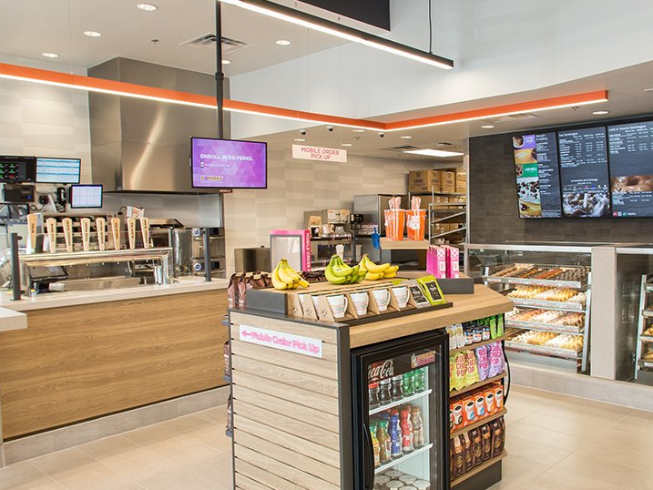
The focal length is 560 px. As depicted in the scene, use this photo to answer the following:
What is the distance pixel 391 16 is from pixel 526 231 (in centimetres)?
307

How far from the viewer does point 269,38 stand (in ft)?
23.7

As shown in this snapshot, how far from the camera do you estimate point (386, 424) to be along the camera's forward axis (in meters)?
2.92

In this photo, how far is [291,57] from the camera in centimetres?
812

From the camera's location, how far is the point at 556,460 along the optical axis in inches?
151

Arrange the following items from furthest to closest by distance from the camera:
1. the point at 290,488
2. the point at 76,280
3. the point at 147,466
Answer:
1. the point at 76,280
2. the point at 147,466
3. the point at 290,488

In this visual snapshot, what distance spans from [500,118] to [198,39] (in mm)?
3889

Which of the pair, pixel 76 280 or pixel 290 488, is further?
pixel 76 280

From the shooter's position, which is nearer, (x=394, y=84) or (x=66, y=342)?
(x=66, y=342)

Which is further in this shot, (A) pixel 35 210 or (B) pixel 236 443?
(A) pixel 35 210

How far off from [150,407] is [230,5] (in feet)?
13.7

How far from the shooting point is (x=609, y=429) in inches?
172

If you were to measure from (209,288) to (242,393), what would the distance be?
239 cm

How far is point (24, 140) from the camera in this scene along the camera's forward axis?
819 cm

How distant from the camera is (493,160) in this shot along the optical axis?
284 inches

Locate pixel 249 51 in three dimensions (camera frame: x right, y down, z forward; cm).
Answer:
(-97, -259, 781)

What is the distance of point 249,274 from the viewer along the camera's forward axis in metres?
3.43

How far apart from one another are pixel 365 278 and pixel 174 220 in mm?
5957

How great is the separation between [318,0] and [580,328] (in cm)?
430

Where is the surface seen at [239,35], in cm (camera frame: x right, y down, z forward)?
(-99, -254, 707)

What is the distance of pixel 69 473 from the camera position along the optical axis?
13.6 feet

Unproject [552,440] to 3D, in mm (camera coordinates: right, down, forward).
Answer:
(1793, 1543, 4209)

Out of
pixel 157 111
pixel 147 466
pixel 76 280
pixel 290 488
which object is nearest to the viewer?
pixel 290 488
